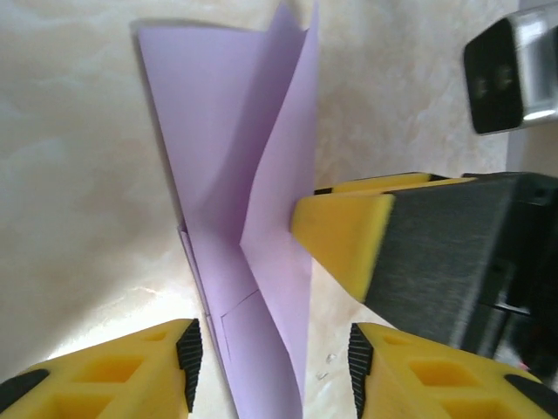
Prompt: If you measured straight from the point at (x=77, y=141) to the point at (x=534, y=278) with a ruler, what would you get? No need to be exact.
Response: approximately 142 millimeters

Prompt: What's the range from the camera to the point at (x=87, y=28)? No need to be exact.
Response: approximately 92 millimeters

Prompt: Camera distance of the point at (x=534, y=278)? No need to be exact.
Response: approximately 106 millimeters

